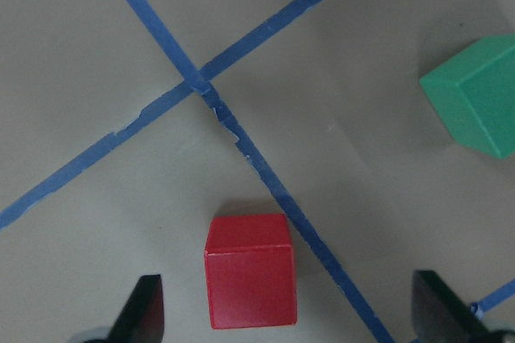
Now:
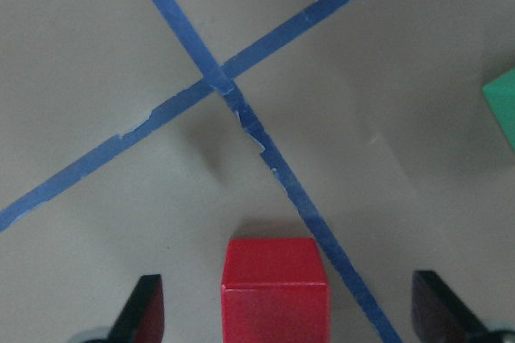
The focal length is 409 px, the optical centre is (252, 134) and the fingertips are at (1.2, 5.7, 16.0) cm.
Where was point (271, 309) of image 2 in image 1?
[246, 268]
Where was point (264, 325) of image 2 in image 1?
[242, 282]
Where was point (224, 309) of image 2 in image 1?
[207, 271]
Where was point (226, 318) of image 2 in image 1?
[209, 278]
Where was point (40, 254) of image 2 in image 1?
[49, 239]
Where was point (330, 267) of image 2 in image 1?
[299, 237]
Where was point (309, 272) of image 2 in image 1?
[278, 238]
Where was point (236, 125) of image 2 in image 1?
[214, 120]
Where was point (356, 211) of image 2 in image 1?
[319, 188]
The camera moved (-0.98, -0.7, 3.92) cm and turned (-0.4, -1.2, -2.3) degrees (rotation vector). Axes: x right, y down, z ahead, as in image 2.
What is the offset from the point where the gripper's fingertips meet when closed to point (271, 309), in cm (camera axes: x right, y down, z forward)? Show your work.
Same point in image 1: (246, 268)
Lens distortion: small
Without the rotation = (246, 268) rotated by (0.4, 1.2, 2.3) degrees = (249, 265)
Shift in y = 265 - 309 = -44 px
Pixels from centre = 265 - 134 = 131 px
Depth = (focal length · move down - pixels from centre · move ahead) / shift = (409 · (-0.7) - 131 · 3.92) / (-44) = (-286.3 - 513.52) / (-44) = -799.82 / (-44) = 18.2 cm
Right of the camera = (x - centre x) · depth / focal length = (271 - 252) · 18.2 / 409 = 0.8 cm
Down from the camera = (y - centre y) · depth / focal length = (309 - 134) · 18.2 / 409 = 7.8 cm
Offset = (right, down, depth) - fingertips = (0.8, 7.8, 18.2) - (1.2, 5.7, 16.0) = (-0.4, 2.1, 2.2) cm
If I closed now, would that point be between the fingertips? no
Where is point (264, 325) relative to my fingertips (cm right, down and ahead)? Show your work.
Same point in image 1: (242, 282)
Lens distortion: small
Without the rotation = (242, 282) rotated by (0.4, 1.2, 2.3) degrees = (245, 278)
Shift in y = 278 - 325 = -47 px
Pixels from centre = 278 - 134 = 144 px
Depth = (focal length · move down - pixels from centre · move ahead) / shift = (409 · (-0.7) - 144 · 3.92) / (-47) = (-286.3 - 564.48) / (-47) = -850.78 / (-47) = 18.1 cm
Right of the camera = (x - centre x) · depth / focal length = (264 - 252) · 18.1 / 409 = 0.5 cm
Down from the camera = (y - centre y) · depth / focal length = (325 - 134) · 18.1 / 409 = 8.5 cm
Offset = (right, down, depth) - fingertips = (0.5, 8.5, 18.1) - (1.2, 5.7, 16.0) = (-0.7, 2.8, 2.1) cm
If I closed now, would that point be between the fingertips? no
